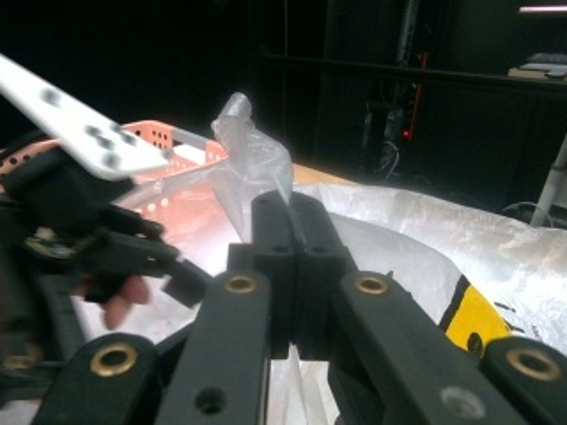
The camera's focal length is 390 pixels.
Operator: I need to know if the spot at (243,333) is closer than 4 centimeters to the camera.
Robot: no
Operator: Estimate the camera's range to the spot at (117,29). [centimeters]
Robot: 116 centimeters
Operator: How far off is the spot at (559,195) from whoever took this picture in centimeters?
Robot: 143 centimeters
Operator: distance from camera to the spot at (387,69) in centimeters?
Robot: 107 centimeters
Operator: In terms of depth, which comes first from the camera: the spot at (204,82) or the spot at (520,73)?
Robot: the spot at (520,73)
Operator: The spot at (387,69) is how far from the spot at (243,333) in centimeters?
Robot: 112 centimeters
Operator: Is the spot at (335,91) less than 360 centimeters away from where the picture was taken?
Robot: yes
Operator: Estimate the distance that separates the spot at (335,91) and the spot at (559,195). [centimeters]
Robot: 87 centimeters
